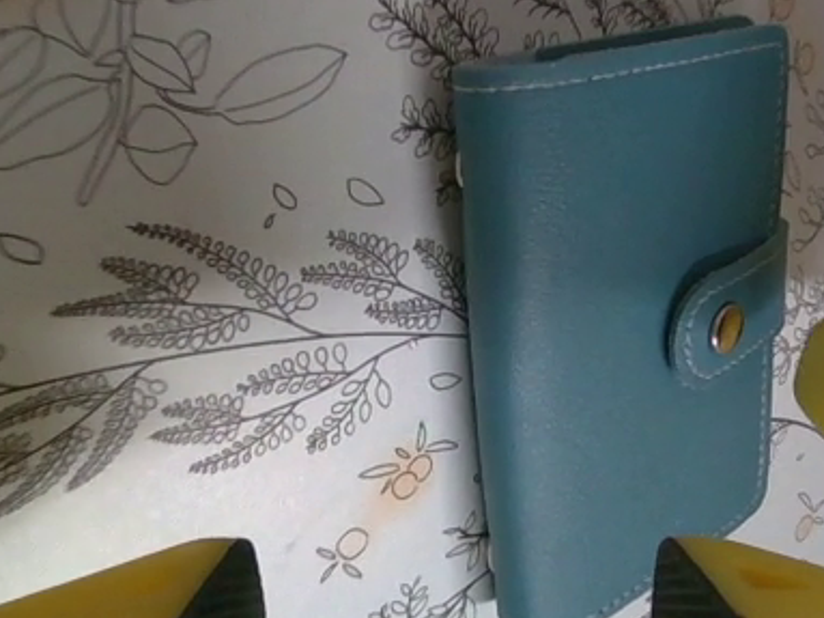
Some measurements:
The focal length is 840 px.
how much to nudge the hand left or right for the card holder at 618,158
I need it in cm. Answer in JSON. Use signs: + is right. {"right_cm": 2.6}
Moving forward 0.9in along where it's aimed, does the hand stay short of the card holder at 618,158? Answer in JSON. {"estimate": true}
